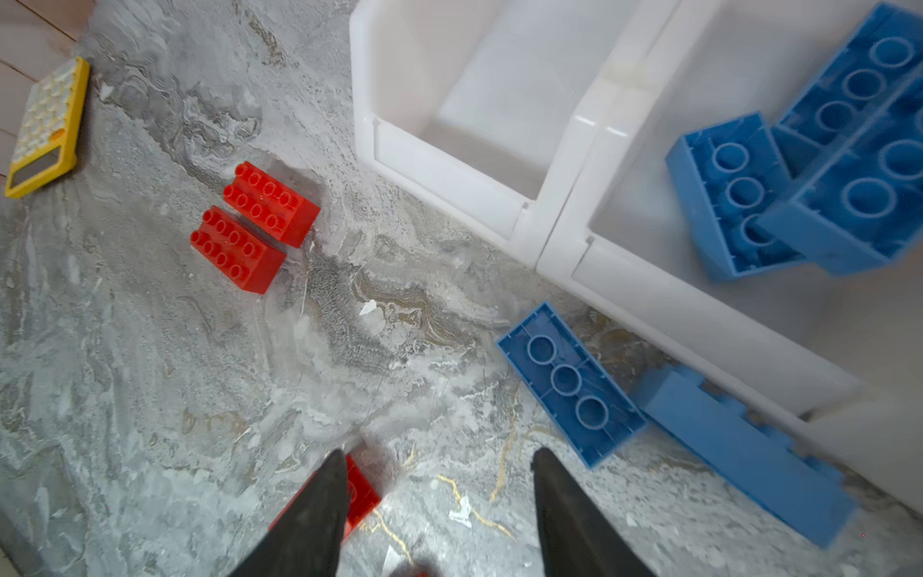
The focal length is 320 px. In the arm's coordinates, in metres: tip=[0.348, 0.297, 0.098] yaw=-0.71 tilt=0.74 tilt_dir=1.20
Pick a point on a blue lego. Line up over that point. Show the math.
Blue lego: at (597, 417)
Spot straight below the gripper: (481, 418)
Offset right in the image ≈ 0.055 m
Offset up in the image ≈ 0.005 m
Image right, in the arm's axes = (cos(yaw), sin(yaw)) = (cos(-0.71), sin(-0.71)) = (0.758, -0.652)
Image up, in the arm's axes = (-sin(yaw), cos(yaw)) = (0.652, 0.758)
Move = offset right × image right + offset up × image up = 0.055 × (0.758, -0.652) + 0.005 × (0.652, 0.758) = (0.045, -0.032) m
Goal = tip + move = (0.348, 0.297) + (0.045, -0.032) = (0.393, 0.265) m
Distance to move = √(0.045² + (-0.032)²) = 0.055 m
Lined up before the move (within 0.02 m)? 0.055 ≥ 0.02, so no
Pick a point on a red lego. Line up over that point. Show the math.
Red lego: at (277, 209)
Spot straight below the gripper: (481, 418)
Offset right in the image ≈ -0.131 m
Offset up in the image ≈ 0.121 m
Image right, in the arm's axes = (cos(yaw), sin(yaw)) = (cos(-0.71), sin(-0.71)) = (0.758, -0.652)
Image up, in the arm's axes = (-sin(yaw), cos(yaw)) = (0.652, 0.758)
Move = offset right × image right + offset up × image up = -0.131 × (0.758, -0.652) + 0.121 × (0.652, 0.758) = (-0.020, 0.177) m
Goal = tip + move = (0.348, 0.297) + (-0.020, 0.177) = (0.328, 0.474) m
Distance to move = √((-0.020)² + 0.177²) = 0.178 m
Lined up before the move (within 0.02 m)? 0.178 ≥ 0.02, so no
